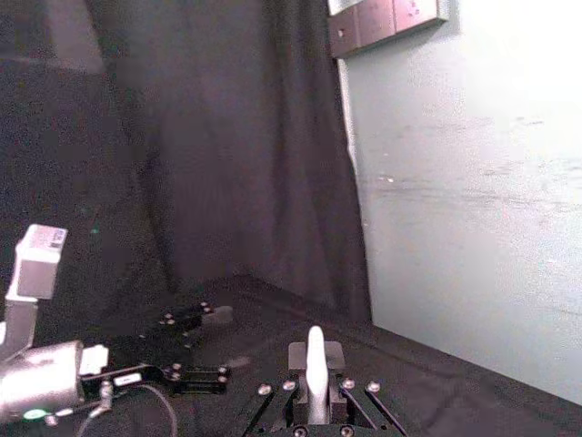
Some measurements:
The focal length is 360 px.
[INFO] the spot at pixel (36,388) depth from viewpoint: 30 cm.
[INFO] the spot at pixel (426,412) camera range: 38 cm.
[INFO] the spot at pixel (108,55) depth from viewpoint: 68 cm.
